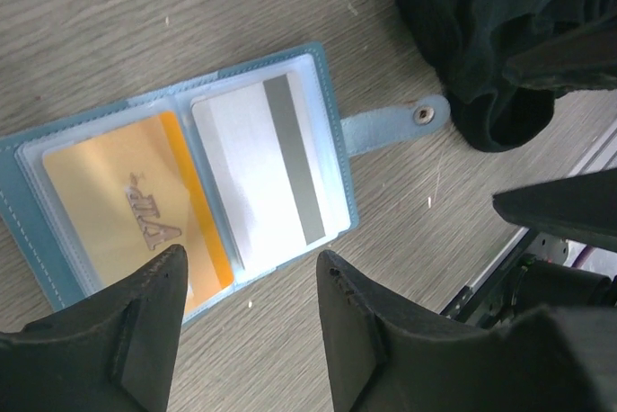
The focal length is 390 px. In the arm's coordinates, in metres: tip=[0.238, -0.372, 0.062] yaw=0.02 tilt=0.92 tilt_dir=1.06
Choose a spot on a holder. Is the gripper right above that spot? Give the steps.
Holder: pixel (1, 171)
Going straight down, the gripper lands at: (210, 241)
Offset right in the picture ≈ -0.079 m
Offset up in the picture ≈ 0.033 m
Picture right, in the arm's axes = (cos(yaw), sin(yaw)) = (cos(0.02), sin(0.02)) = (1.000, 0.020)
Picture up, in the arm's axes = (-sin(yaw), cos(yaw)) = (-0.020, 1.000)
Move = offset right × picture right + offset up × picture up = -0.079 × (1.000, 0.020) + 0.033 × (-0.020, 1.000) = (-0.080, 0.031) m
Goal = tip + move = (0.238, -0.372) + (-0.080, 0.031) = (0.158, -0.341) m
Length of the move = √((-0.080)² + 0.031²) = 0.086 m
Lined up (within 0.02 m)? 0.086 ≥ 0.02, so no
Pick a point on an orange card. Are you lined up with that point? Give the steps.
Orange card: pixel (118, 216)
Going straight down, the gripper lands at: (210, 241)
Offset right in the picture ≈ -0.041 m
Offset up in the picture ≈ 0.015 m
Picture right, in the arm's axes = (cos(yaw), sin(yaw)) = (cos(0.02), sin(0.02)) = (1.000, 0.020)
Picture up, in the arm's axes = (-sin(yaw), cos(yaw)) = (-0.020, 1.000)
Move = offset right × picture right + offset up × picture up = -0.041 × (1.000, 0.020) + 0.015 × (-0.020, 1.000) = (-0.041, 0.014) m
Goal = tip + move = (0.238, -0.372) + (-0.041, 0.014) = (0.197, -0.358) m
Length of the move = √((-0.041)² + 0.014²) = 0.043 m
Lined up (within 0.02 m)? 0.043 ≥ 0.02, so no
